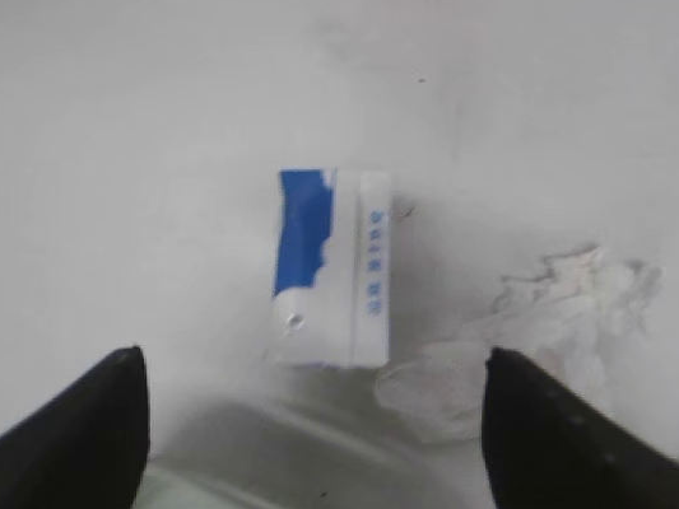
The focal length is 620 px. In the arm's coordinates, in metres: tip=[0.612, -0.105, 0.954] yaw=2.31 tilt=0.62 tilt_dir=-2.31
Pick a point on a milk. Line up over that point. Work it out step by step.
Milk: at (331, 272)
Where the gripper would land: (334, 396)
Gap right in the image ≈ 0.002 m
Gap up in the image ≈ 0.036 m
Image right, in the arm's axes = (cos(yaw), sin(yaw)) = (cos(2.31), sin(2.31)) = (-0.674, 0.739)
Image up, in the arm's axes = (-sin(yaw), cos(yaw)) = (-0.739, -0.674)
Move = gap right * image right + gap up * image up = 0.002 * (-0.674, 0.739) + 0.036 * (-0.739, -0.674) = (-0.028, -0.023) m
Target = tip + move = (0.612, -0.105) + (-0.028, -0.023) = (0.584, -0.128) m
Distance to move = sqrt((-0.028)^2 + (-0.023)^2) = 0.036 m
Lined up to begin with (within 0.02 m)? 0.036 >= 0.02, so no
